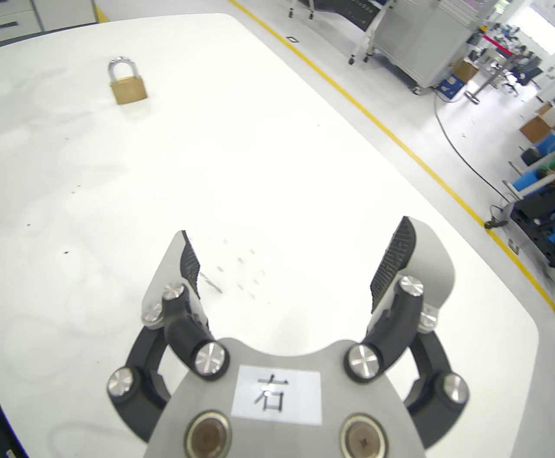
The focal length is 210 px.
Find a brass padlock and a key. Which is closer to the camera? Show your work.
Brass padlock: pixel (125, 87), depth ≈ 27.7 cm
Key: pixel (211, 284), depth ≈ 22.5 cm
Compare the depths: 22.5 < 27.7
Closer: key
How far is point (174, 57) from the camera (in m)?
0.372
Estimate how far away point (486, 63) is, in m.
2.681
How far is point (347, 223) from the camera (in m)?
0.306
